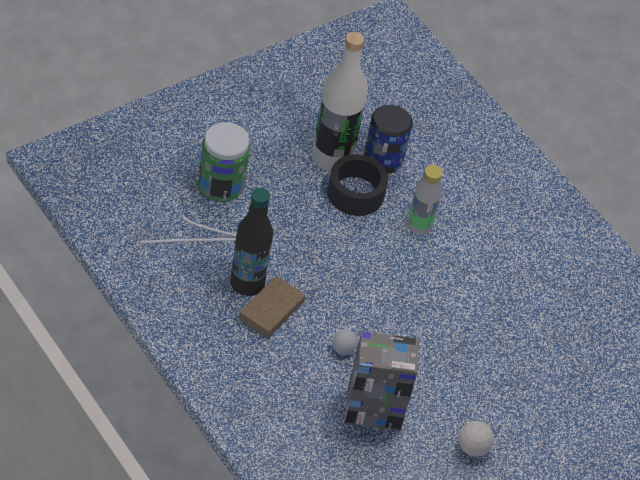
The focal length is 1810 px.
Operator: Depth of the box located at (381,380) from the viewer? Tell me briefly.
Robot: Depth: 280 cm.
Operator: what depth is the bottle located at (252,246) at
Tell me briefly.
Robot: Close to 294 cm.
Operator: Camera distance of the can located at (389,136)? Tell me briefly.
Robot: Approximately 316 cm.
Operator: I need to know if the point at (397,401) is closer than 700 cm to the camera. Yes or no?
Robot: Yes.
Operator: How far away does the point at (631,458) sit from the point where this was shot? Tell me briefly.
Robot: I'd say 293 cm.
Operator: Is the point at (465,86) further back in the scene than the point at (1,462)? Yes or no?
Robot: Yes.
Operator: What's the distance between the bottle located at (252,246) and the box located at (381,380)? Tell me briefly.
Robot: They're about 32 cm apart.
